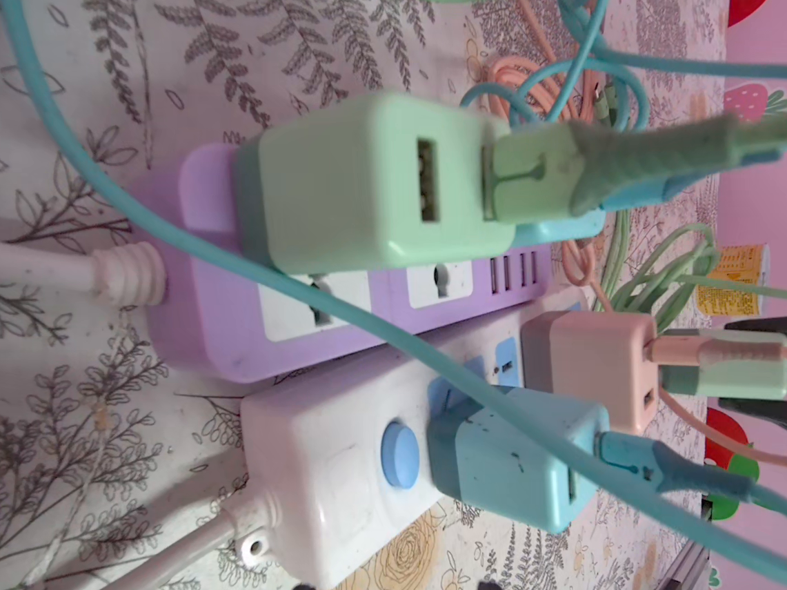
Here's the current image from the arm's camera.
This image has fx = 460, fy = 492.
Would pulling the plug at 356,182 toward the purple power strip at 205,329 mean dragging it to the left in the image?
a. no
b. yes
b.
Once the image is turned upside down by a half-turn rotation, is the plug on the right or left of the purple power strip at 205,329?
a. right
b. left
b.
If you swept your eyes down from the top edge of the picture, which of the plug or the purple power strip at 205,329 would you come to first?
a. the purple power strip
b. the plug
b.
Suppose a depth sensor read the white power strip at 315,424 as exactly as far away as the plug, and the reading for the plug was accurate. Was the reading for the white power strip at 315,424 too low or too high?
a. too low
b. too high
a.
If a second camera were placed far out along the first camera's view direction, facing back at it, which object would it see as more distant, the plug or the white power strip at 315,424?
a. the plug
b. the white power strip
a.
